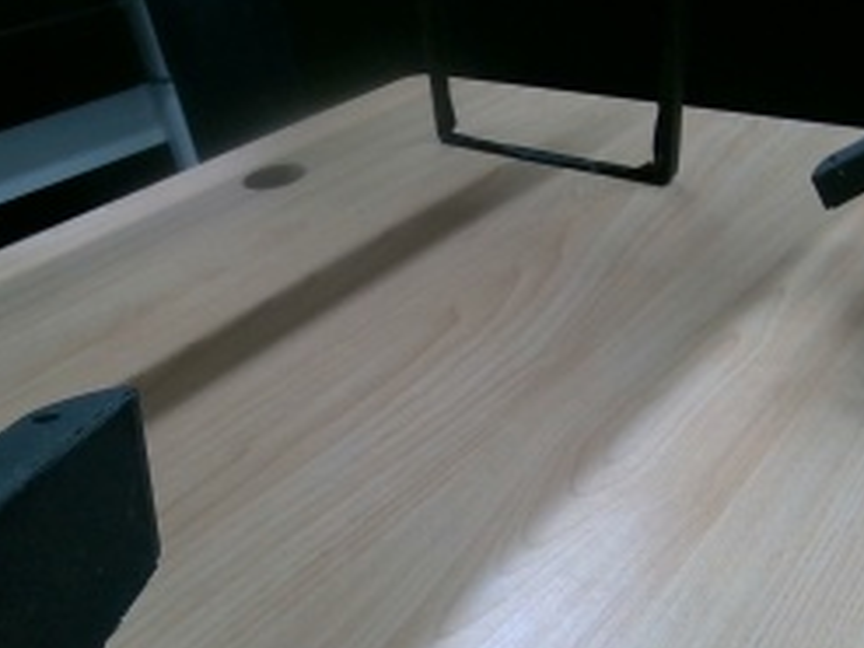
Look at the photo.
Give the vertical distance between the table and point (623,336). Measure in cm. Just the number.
0.0
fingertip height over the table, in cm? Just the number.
13.4
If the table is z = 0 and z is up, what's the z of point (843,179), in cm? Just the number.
5.9
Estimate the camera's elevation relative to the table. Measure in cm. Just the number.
20.7
